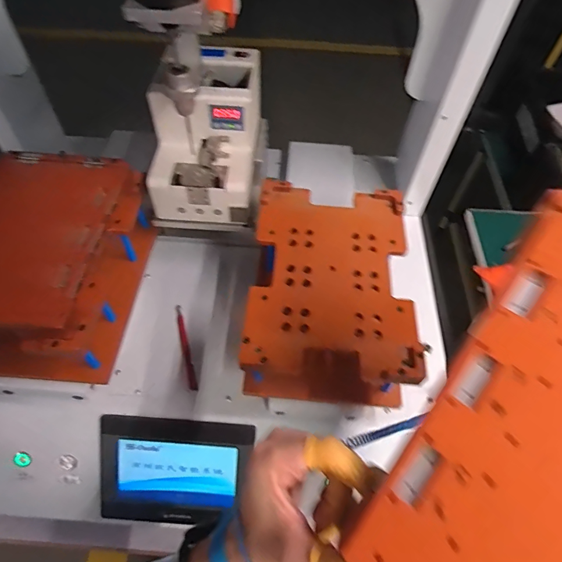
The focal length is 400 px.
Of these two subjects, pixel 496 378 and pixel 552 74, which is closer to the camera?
pixel 496 378

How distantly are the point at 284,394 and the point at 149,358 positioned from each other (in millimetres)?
196

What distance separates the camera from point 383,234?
1.723 ft

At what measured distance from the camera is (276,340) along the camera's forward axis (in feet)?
1.427

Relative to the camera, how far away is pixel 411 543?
20.5 centimetres

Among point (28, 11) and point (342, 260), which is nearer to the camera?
point (342, 260)

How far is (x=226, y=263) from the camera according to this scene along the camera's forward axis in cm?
66.0

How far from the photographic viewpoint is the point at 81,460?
1.740ft

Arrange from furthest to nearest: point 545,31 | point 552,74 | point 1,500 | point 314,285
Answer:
point 545,31 → point 552,74 → point 1,500 → point 314,285

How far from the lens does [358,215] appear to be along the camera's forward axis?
543 millimetres

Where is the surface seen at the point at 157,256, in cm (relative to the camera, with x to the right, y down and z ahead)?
(-20.1, -4.1, 65.9)

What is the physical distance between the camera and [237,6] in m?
0.439

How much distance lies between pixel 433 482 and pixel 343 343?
23.7cm

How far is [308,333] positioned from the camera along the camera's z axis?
446 millimetres

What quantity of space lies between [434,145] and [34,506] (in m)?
0.754

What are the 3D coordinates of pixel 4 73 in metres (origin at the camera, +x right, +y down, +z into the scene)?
(-0.410, -0.308, 0.597)

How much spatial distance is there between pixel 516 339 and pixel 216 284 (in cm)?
46.7

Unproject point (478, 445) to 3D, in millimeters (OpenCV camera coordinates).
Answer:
(104, 87, 214)

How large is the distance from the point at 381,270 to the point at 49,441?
483 millimetres

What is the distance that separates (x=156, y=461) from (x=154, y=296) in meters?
0.230

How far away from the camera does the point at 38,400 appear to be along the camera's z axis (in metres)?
0.516

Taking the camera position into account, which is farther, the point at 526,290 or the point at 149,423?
the point at 149,423

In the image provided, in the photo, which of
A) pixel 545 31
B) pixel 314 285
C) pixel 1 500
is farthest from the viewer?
pixel 545 31
